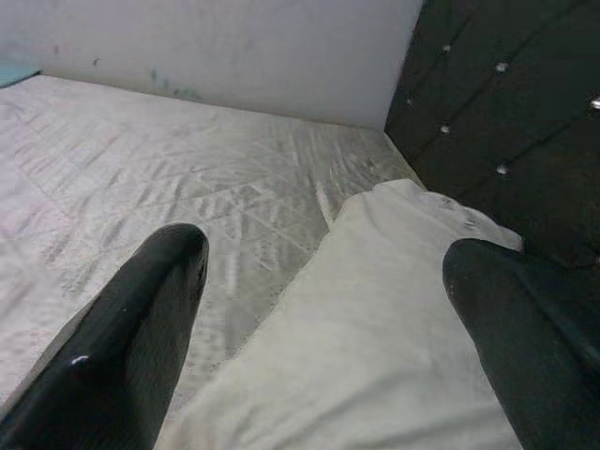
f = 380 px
[INFO] measured distance the point at column 508, row 323 to the point at column 325, row 403 (m): 0.283
[INFO] distance camera to the point at column 126, row 314 (m): 0.063
[INFO] larger camera distance the point at column 508, row 323 or the point at column 53, row 277: point at column 53, row 277
[INFO] nearest to cam (the point at column 325, row 403|the point at column 45, row 143): point at column 325, row 403
